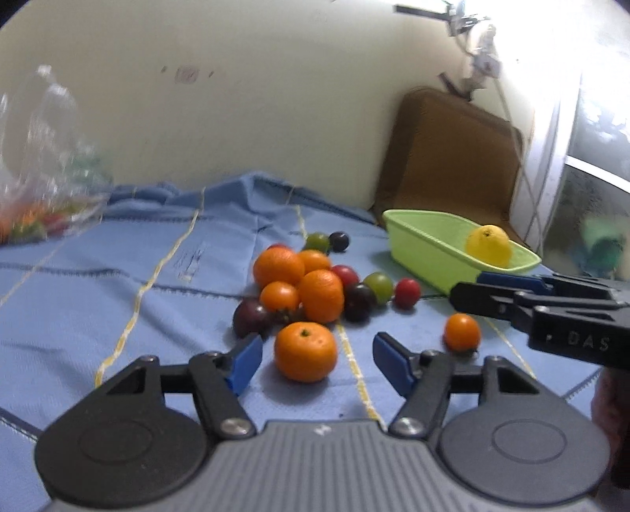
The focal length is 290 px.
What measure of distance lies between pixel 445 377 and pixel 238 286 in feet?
0.624

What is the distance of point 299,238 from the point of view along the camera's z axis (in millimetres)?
355

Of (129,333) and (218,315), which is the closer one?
(129,333)

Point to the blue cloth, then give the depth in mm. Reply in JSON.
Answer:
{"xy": [118, 299], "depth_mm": 186}

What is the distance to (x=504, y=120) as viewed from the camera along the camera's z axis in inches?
18.77

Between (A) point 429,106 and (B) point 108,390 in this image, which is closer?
(B) point 108,390

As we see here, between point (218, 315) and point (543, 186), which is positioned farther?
point (543, 186)

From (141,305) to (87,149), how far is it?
0.938ft

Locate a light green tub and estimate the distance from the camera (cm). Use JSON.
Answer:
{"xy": [441, 252], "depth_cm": 26.1}

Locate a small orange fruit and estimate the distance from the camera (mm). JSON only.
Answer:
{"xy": [462, 332], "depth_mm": 196}

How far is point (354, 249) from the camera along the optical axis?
35.2cm

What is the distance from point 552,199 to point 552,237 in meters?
0.093

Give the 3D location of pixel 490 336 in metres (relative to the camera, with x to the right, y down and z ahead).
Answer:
(0.150, 0.060, 0.226)

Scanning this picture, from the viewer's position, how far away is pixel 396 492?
0.039 m

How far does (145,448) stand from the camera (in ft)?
0.147

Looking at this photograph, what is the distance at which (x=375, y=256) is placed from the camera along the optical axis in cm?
34.2

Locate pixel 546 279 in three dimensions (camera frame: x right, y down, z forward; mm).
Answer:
(153, 7, 157)

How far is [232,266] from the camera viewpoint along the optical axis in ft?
0.860

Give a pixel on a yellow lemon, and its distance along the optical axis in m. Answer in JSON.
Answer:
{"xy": [488, 245], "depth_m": 0.312}

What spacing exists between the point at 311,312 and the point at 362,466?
0.507 ft

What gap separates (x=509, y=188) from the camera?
0.566 meters
